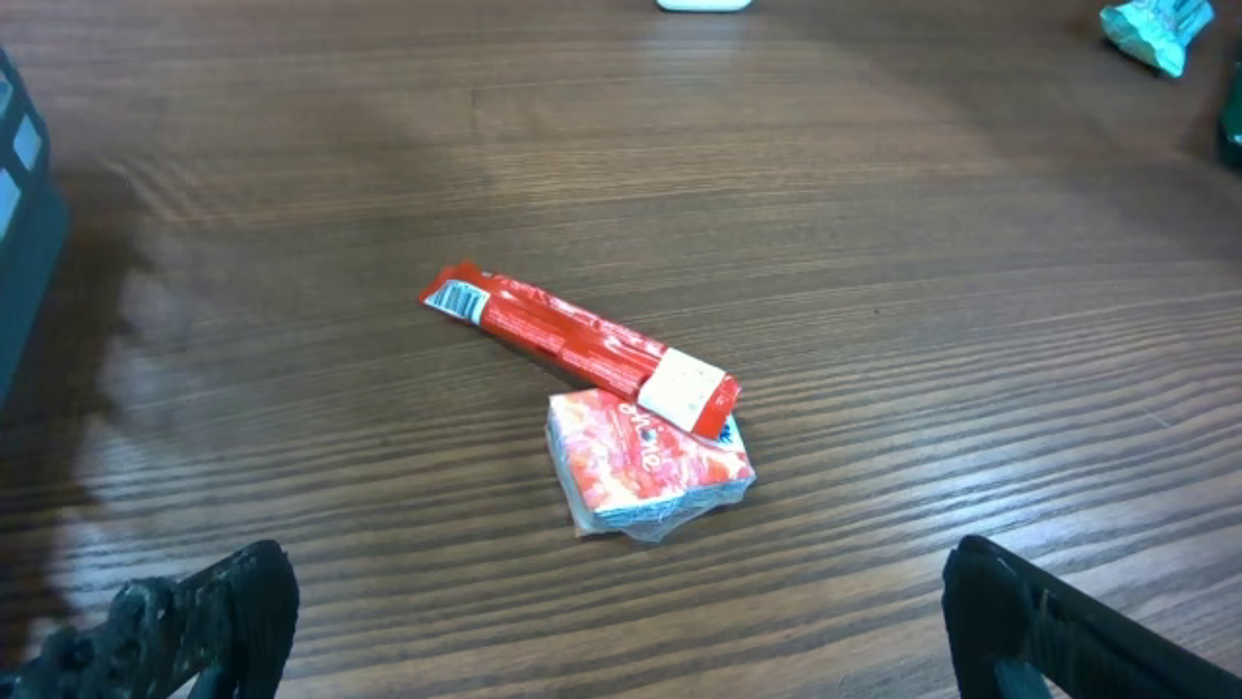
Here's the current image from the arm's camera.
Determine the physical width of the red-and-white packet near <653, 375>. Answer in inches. That'd be about 1.0 inches.
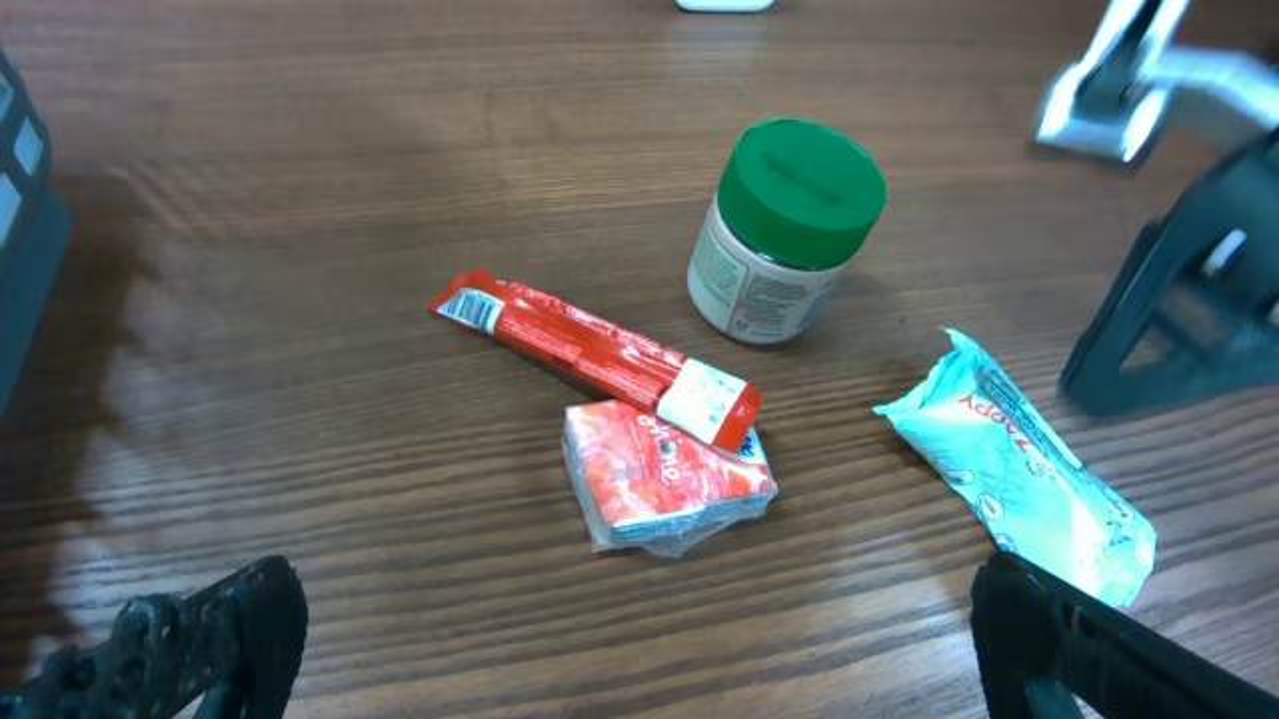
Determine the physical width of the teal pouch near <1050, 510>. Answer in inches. That'd be about 1.9 inches.
